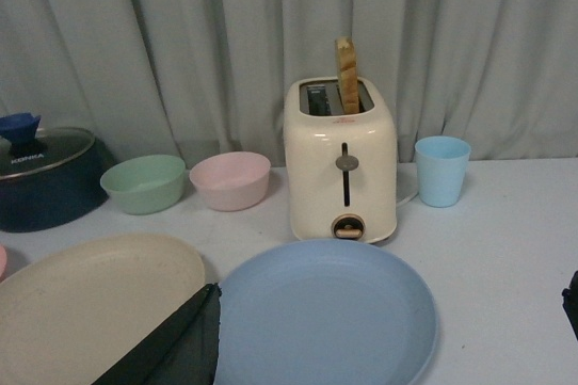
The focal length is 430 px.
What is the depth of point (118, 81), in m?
0.630
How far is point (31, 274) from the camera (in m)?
0.487
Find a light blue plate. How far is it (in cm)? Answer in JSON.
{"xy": [331, 321], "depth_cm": 43.0}
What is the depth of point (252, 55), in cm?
61.4
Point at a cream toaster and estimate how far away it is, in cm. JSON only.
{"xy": [342, 156], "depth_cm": 45.8}
